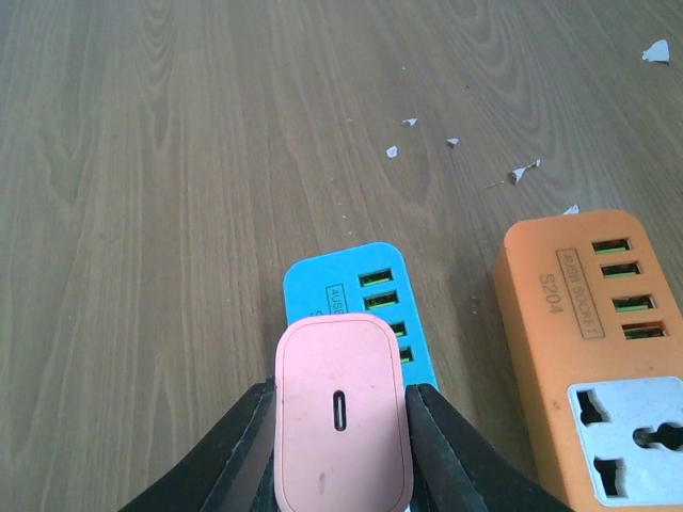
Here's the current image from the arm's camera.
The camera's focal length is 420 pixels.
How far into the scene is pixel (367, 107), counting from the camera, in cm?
The camera is 24.0 cm from pixel (367, 107).
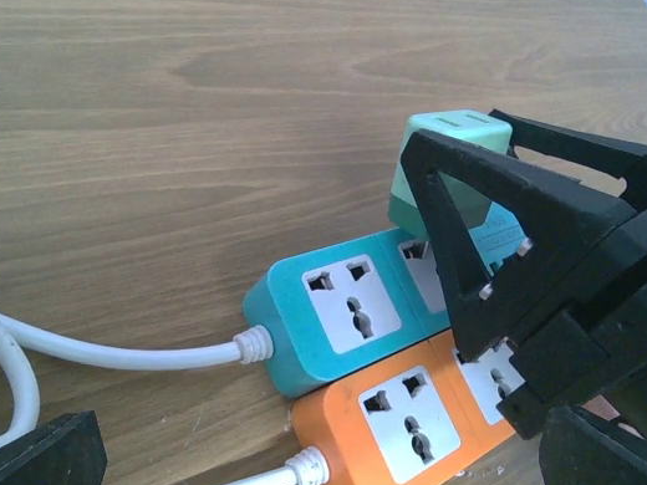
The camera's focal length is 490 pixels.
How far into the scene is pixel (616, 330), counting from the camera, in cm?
The camera is 11.5 cm from pixel (616, 330).
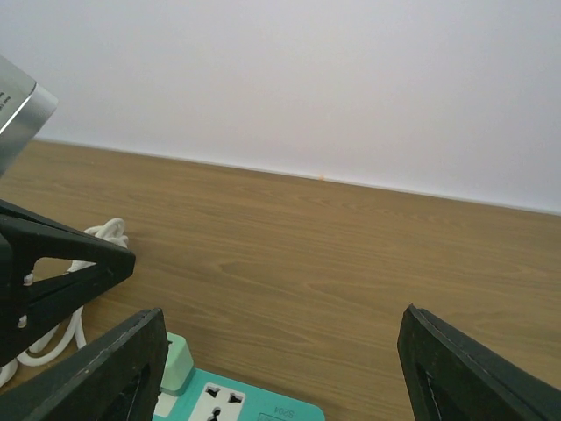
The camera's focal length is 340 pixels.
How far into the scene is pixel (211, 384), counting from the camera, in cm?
The camera is 26.7 cm from pixel (211, 384).
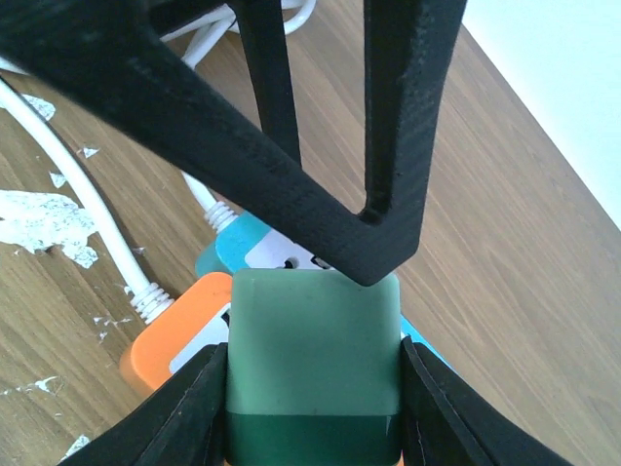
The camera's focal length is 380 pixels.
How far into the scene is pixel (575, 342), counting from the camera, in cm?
The camera is 31.0 cm from pixel (575, 342).
